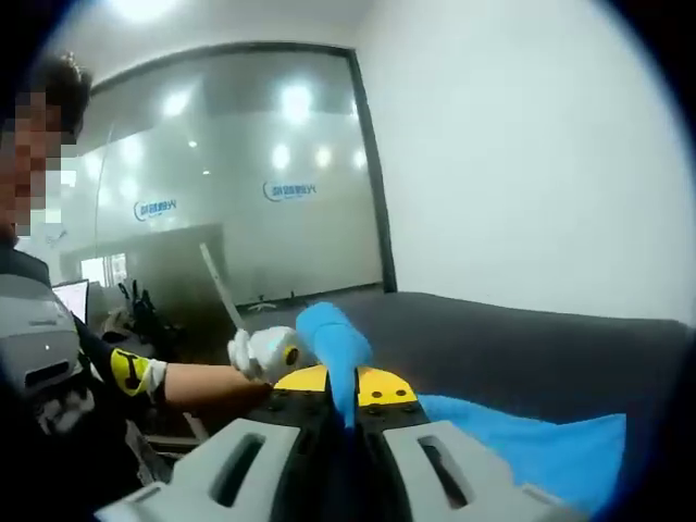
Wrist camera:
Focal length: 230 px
Prompt: Of the two, the spot at pixel column 423, row 322 and the spot at pixel column 333, row 231, which is closest to the camera?
Response: The spot at pixel column 423, row 322.

Prompt: Of the two, the spot at pixel column 542, row 280 and the spot at pixel column 188, row 262, which is closest to the camera?
Response: The spot at pixel column 542, row 280.

Prompt: Of the two, the spot at pixel column 356, row 147 and the spot at pixel column 249, row 274, which is closest to the camera?
Response: The spot at pixel column 249, row 274.

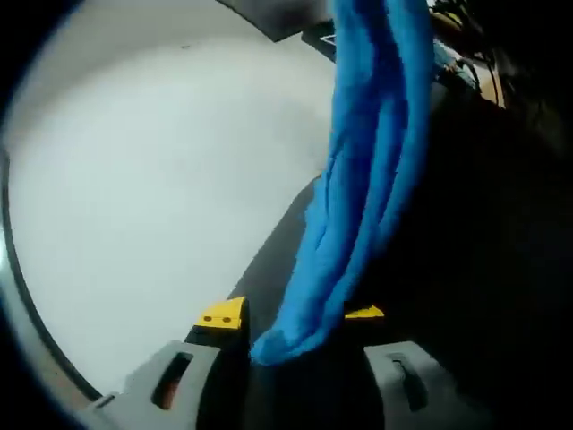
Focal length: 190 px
Prompt: Of the two, the spot at pixel column 207, row 164 and the spot at pixel column 130, row 223, which is closest to the camera?
Response: The spot at pixel column 130, row 223.

Prompt: Of the two, the spot at pixel column 216, row 136 and the spot at pixel column 245, row 56, which is closest to the camera?
Response: The spot at pixel column 216, row 136.

Prompt: Of the two, the spot at pixel column 260, row 66 and the spot at pixel column 183, row 233, which is closest to the camera?
Response: The spot at pixel column 183, row 233.

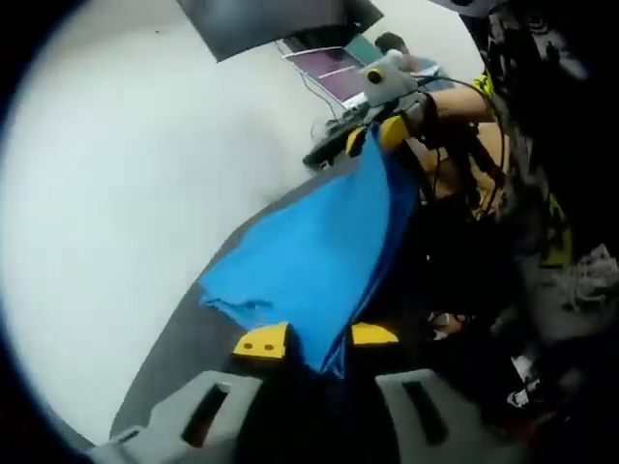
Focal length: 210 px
Prompt: Of the two, the spot at pixel column 192, row 122 and the spot at pixel column 253, row 141, which is closest to the camera?
Response: The spot at pixel column 192, row 122.

Prompt: Of the two, the spot at pixel column 189, row 293 and the spot at pixel column 212, row 190, which is closest to the camera?
Response: The spot at pixel column 189, row 293.

Prompt: Of the two, the spot at pixel column 412, row 117 and the spot at pixel column 246, row 116, which is closest to the camera?
Response: The spot at pixel column 412, row 117.

